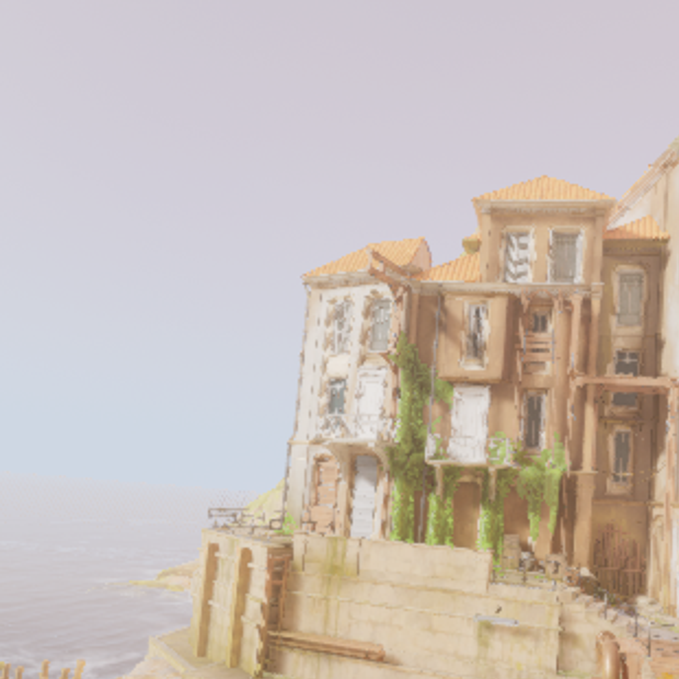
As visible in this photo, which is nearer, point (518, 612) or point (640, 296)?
point (518, 612)

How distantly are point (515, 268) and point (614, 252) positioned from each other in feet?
15.9

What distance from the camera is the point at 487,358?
31150mm

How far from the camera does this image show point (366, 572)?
26231 millimetres

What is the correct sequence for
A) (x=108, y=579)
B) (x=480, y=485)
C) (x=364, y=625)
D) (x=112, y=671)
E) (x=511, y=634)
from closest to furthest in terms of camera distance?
(x=511, y=634)
(x=364, y=625)
(x=480, y=485)
(x=112, y=671)
(x=108, y=579)

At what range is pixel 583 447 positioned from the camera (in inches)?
1152

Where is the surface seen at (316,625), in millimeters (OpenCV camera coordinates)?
(-836, 11256, 26491)

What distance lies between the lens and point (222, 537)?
32159 mm

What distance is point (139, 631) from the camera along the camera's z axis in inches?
2000

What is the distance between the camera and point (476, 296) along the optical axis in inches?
1259

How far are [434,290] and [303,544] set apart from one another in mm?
13200

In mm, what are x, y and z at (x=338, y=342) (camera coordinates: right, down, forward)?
(123, 348, 35179)

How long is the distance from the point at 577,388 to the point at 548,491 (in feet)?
15.8

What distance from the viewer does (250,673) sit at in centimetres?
2678

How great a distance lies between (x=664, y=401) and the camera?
2964cm

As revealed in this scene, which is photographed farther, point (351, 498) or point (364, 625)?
point (351, 498)

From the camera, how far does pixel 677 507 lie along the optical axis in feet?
87.0

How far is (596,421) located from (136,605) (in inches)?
1867

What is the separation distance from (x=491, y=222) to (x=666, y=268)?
27.3 ft

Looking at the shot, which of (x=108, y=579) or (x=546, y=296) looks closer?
(x=546, y=296)

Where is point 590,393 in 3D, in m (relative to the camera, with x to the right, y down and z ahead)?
(11.12, 2.43, 29.75)

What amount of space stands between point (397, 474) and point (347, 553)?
5.44m

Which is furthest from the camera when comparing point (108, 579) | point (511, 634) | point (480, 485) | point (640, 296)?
point (108, 579)
